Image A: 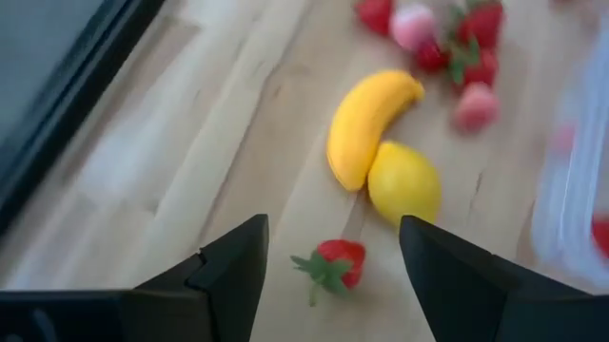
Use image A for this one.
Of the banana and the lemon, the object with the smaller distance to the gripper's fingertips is the lemon.
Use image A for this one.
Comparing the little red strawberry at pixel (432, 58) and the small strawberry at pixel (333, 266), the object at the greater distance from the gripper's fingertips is the little red strawberry.
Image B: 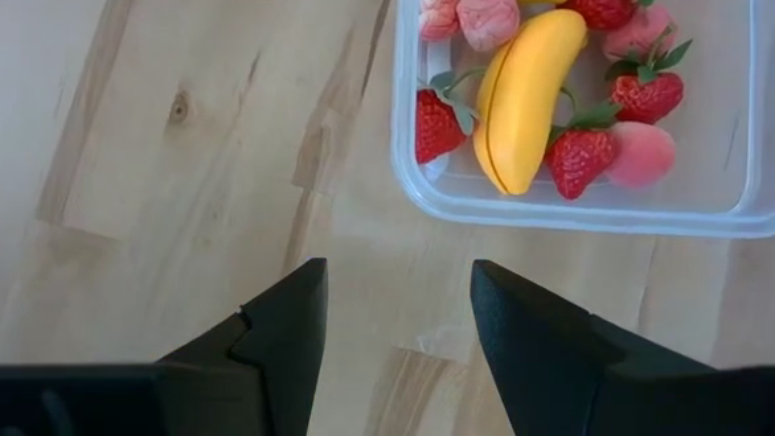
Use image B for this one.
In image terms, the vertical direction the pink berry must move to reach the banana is up.
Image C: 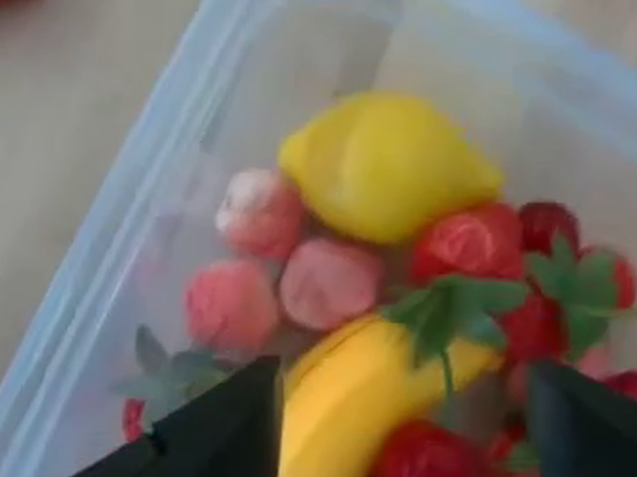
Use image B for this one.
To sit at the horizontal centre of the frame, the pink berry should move left.
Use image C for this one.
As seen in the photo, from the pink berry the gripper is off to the right.
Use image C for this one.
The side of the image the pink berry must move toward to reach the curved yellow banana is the right.
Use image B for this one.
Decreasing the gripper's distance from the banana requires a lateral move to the right.
